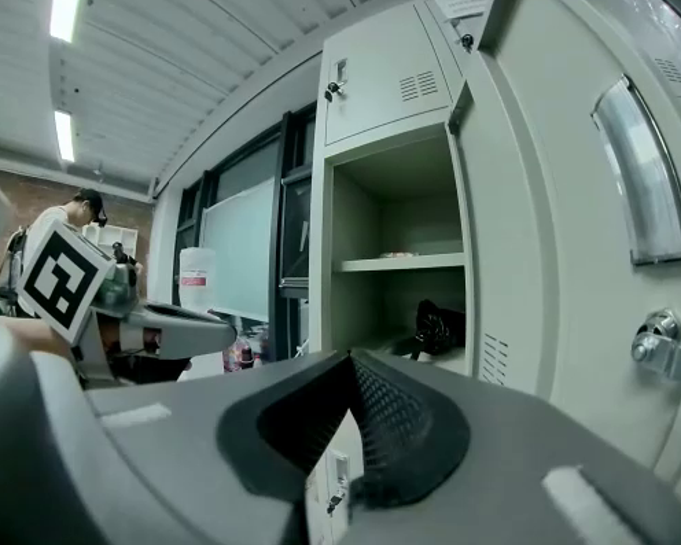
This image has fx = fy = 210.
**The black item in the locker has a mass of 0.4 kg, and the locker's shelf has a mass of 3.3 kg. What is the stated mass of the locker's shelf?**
The stated mass of the locker's shelf is 3.3 kg.

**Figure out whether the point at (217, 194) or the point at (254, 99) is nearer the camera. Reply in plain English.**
I'd say the point at (254, 99).

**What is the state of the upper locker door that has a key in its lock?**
It is shut.

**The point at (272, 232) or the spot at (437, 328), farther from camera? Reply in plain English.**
The point at (272, 232) is further away.

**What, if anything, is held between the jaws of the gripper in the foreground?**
Nothing appears to be held.

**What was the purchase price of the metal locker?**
The photo cannot show that.

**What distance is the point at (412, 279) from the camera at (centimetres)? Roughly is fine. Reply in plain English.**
The depth is 67 cm.

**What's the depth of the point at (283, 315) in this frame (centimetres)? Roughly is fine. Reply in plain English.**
Maybe 149 cm.

